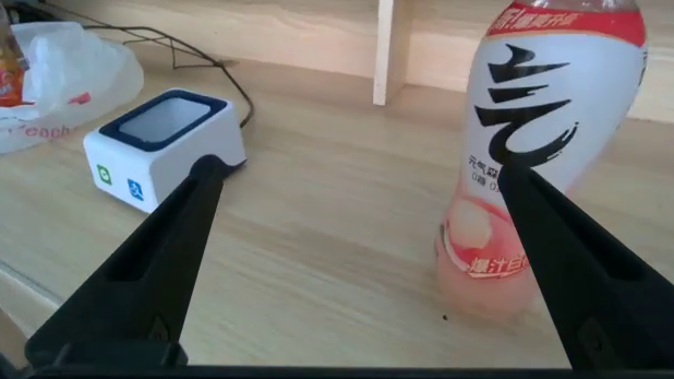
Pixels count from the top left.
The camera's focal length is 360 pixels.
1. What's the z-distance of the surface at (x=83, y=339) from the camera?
Somewhere near 0.063 m.
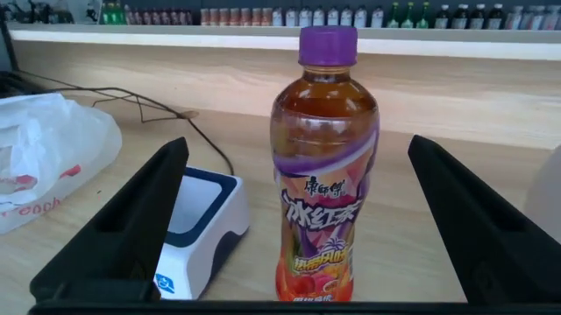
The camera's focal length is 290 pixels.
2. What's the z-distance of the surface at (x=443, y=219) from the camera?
Somewhere near 0.098 m.
